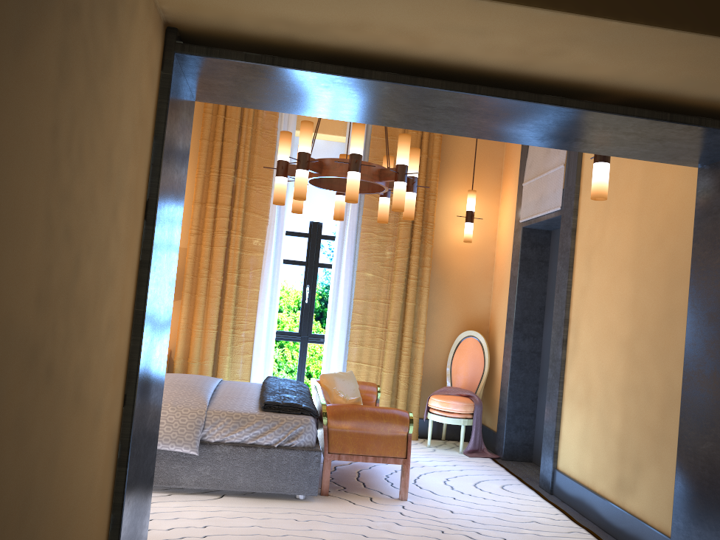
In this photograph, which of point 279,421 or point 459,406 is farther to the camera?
point 459,406

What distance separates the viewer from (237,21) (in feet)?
7.44

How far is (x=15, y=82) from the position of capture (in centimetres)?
118

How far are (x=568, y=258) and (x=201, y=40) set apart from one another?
3460mm

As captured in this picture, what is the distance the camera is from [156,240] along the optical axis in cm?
239

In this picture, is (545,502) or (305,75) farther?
(545,502)

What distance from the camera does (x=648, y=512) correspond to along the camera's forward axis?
370 cm

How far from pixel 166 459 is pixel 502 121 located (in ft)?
9.24

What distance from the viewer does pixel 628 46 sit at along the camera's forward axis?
216 cm

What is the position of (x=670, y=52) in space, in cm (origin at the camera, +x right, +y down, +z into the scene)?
(103, -72, 218)

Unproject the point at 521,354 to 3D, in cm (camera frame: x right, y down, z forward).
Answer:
(149, 78, 604)

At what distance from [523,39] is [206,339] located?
15.7 ft

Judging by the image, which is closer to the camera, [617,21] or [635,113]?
[617,21]

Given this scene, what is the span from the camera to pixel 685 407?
3121 millimetres

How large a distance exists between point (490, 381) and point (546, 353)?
0.85 m

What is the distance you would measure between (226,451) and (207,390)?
0.63 m

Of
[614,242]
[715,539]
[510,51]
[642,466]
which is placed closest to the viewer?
[510,51]

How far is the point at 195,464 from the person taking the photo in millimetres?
4032

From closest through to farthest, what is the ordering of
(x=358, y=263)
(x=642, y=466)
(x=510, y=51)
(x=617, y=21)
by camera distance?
1. (x=617, y=21)
2. (x=510, y=51)
3. (x=642, y=466)
4. (x=358, y=263)

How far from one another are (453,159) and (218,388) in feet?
11.4

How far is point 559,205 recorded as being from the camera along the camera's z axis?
207 inches

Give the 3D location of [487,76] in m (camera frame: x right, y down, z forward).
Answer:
(0.49, -0.75, 2.55)

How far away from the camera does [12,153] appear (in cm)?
119
